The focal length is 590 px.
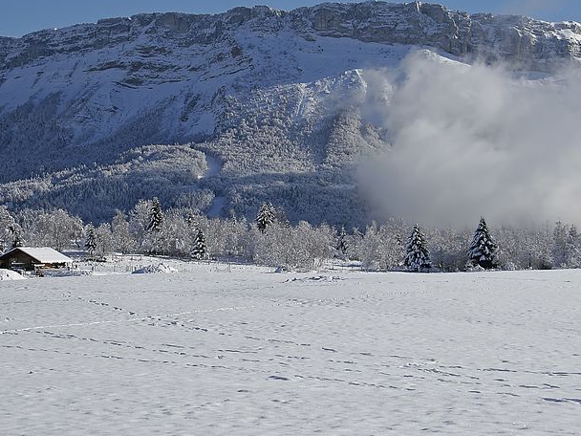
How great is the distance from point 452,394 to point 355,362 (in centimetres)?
418

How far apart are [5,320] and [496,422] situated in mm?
22866

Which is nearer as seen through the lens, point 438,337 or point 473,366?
point 473,366

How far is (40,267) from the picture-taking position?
79.3 m

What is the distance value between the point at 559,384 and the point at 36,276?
61880 mm

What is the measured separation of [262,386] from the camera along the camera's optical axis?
13.1 metres

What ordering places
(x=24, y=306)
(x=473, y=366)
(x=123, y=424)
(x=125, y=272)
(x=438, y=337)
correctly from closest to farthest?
(x=123, y=424), (x=473, y=366), (x=438, y=337), (x=24, y=306), (x=125, y=272)

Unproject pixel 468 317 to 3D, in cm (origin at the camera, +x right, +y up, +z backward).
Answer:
(779, -437, -2563)

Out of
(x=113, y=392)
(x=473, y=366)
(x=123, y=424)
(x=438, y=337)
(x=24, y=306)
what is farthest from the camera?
(x=24, y=306)

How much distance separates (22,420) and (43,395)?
1971mm

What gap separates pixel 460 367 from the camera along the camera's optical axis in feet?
49.8

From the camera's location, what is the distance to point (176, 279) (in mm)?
56664

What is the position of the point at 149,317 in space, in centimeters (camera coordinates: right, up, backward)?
(-623, -445, -2677)

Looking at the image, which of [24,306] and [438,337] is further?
[24,306]

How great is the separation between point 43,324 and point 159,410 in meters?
15.8

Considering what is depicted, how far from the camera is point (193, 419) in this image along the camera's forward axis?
10.6 metres

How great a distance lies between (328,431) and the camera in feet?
31.6

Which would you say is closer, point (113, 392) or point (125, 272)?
point (113, 392)

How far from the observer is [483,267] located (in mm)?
75236

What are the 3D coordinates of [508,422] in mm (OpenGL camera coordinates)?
(3763, -3517, -10086)

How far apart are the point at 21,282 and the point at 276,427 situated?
48377 millimetres

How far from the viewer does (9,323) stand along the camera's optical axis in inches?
1004

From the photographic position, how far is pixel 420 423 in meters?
10.1
